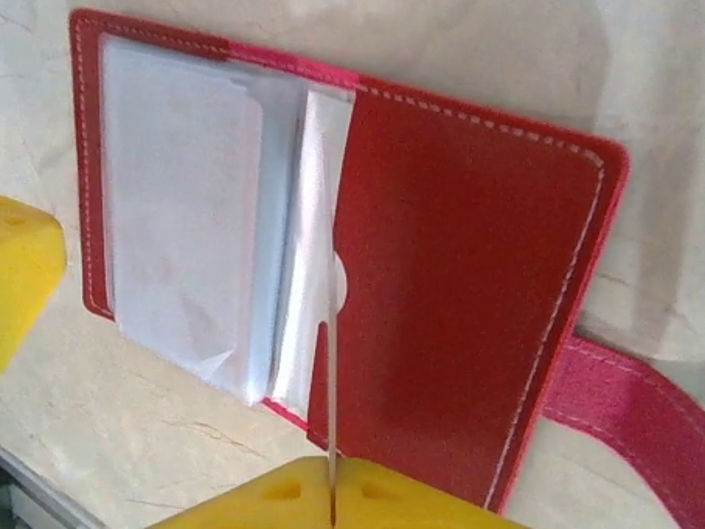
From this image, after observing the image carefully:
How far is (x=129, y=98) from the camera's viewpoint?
16.6 cm

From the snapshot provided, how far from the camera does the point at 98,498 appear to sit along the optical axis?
0.276 m

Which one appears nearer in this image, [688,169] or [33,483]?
[688,169]

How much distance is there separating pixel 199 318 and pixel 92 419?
115mm

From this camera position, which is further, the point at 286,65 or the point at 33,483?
the point at 33,483

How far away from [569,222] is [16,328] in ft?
0.396

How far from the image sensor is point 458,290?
132mm

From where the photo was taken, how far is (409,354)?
144mm

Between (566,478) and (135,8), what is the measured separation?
0.555 feet

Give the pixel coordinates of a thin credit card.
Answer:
(331, 383)

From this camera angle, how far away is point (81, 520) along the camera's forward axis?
29.3 centimetres

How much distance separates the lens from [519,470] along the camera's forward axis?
0.149 m

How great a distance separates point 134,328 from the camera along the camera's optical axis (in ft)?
0.651

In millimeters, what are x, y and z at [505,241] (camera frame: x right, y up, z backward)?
(30, 5, -123)

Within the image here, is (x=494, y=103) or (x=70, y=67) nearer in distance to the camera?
(x=494, y=103)

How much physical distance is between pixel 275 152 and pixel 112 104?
57 millimetres

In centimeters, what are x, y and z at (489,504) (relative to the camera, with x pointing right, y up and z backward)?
(3.2, -5.6, -14.2)

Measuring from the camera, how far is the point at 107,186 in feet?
0.612
